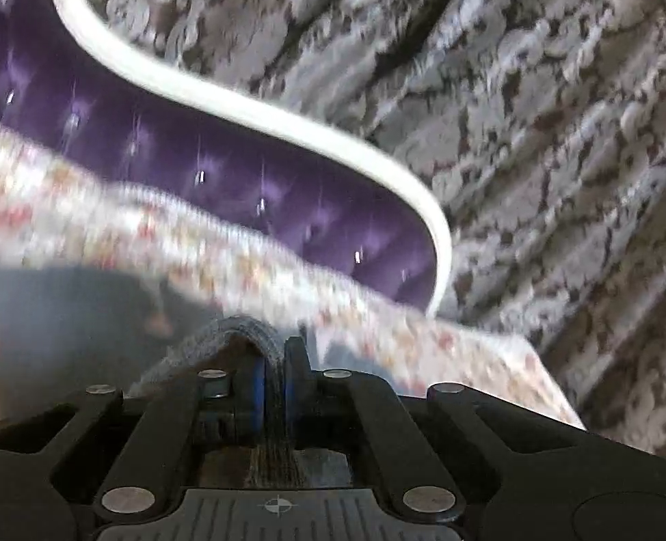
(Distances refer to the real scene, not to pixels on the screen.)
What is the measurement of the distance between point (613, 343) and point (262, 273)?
26.82 inches

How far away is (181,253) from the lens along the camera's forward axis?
526mm

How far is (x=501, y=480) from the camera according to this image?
0.07m

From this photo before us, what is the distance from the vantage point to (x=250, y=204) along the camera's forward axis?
0.67 metres

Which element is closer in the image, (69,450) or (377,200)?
(69,450)

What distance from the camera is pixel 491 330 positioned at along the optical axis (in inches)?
38.10

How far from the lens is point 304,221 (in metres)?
0.71

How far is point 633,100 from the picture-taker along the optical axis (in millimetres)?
770

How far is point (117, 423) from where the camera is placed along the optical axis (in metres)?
0.08

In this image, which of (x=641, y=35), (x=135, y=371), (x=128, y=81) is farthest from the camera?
(x=641, y=35)

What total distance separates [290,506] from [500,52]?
0.76 m

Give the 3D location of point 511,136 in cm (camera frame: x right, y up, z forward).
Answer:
(30.3, 21.7, 79.6)

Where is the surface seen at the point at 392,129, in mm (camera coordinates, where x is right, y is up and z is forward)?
(93, 215, 760)

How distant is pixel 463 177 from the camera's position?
0.82 metres

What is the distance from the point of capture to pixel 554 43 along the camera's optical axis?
2.264 ft

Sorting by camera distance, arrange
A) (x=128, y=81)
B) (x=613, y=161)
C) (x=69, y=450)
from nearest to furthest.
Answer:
(x=69, y=450)
(x=128, y=81)
(x=613, y=161)

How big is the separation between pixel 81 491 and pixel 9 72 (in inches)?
23.69

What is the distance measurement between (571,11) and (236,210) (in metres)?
0.60

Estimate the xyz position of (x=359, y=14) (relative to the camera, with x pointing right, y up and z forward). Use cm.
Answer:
(4.1, 33.6, 61.1)

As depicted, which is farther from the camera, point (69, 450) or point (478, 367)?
point (478, 367)

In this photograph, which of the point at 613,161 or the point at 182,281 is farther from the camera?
the point at 613,161

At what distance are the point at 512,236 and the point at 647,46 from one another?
16.71 inches
